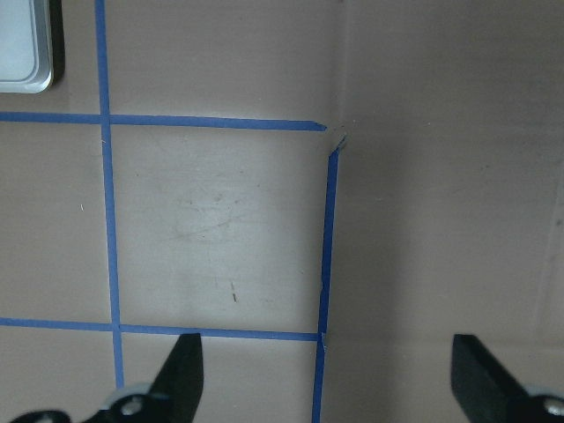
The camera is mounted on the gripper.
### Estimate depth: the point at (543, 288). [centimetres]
46 cm, roughly.

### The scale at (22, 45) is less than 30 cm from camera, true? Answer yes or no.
No

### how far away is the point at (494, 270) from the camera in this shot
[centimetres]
About 45 cm from the camera.

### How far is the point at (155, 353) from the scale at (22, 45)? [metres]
My estimate is 0.35 m.

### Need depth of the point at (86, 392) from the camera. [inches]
Estimated at 20 in.

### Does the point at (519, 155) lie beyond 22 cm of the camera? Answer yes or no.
Yes

